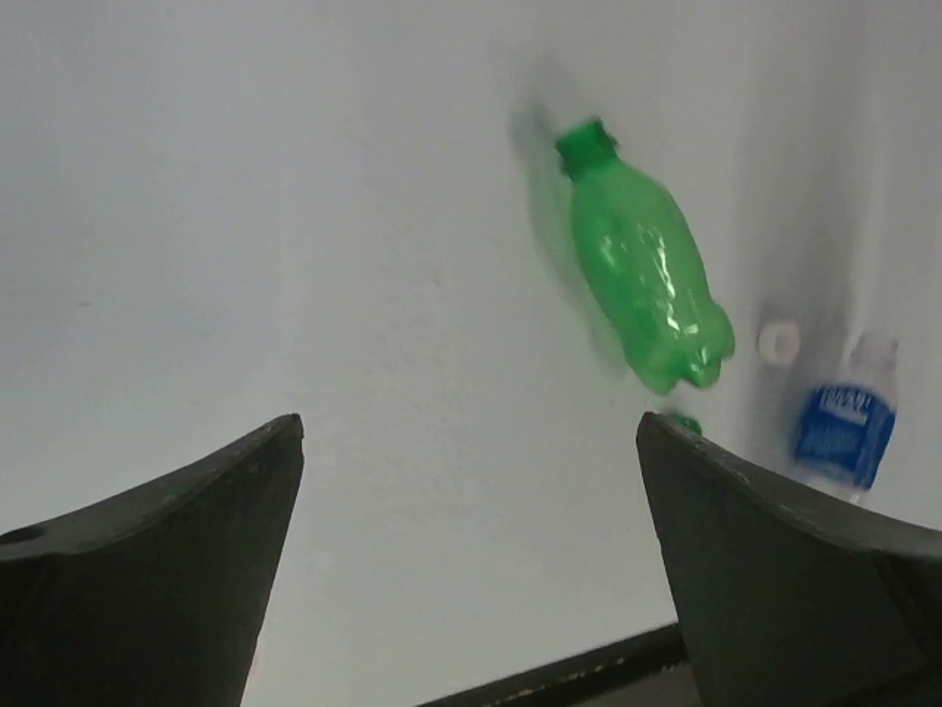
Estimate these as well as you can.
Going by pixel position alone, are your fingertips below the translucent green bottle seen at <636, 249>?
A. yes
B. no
A.
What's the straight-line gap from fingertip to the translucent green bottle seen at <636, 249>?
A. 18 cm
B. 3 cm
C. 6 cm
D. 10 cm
A.
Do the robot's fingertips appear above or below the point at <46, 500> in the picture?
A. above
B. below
A.
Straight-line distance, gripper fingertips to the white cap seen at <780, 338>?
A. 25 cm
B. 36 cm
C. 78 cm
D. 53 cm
B.
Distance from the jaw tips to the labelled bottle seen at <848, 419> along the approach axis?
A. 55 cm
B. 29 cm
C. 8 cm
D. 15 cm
D.
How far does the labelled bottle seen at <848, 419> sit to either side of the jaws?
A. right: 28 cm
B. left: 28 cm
A.
